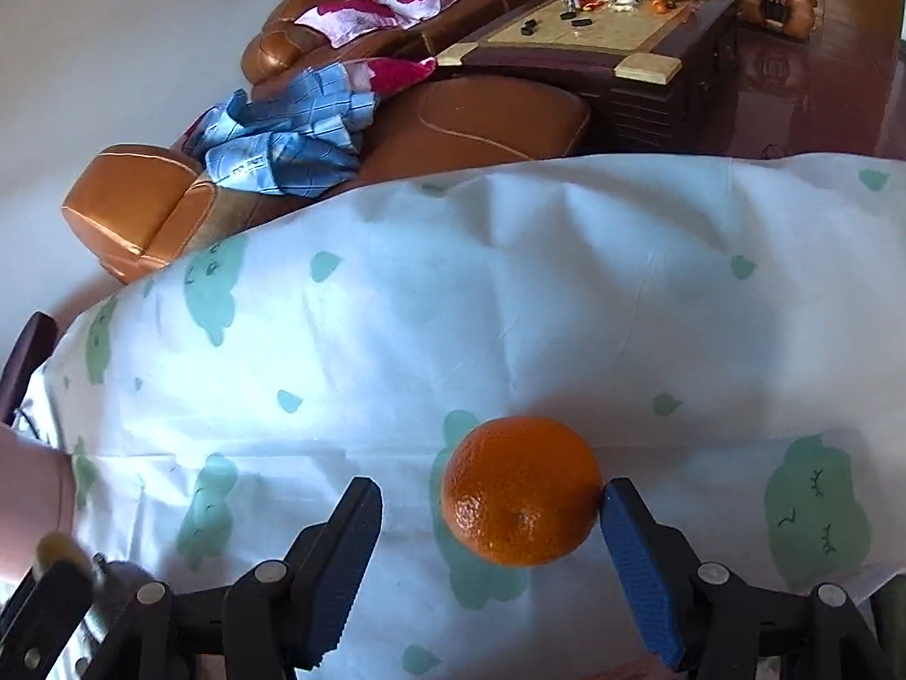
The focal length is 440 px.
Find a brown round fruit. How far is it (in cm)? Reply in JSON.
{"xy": [519, 497], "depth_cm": 11.2}
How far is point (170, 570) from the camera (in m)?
0.17
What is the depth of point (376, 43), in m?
1.41
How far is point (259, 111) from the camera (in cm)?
96.3
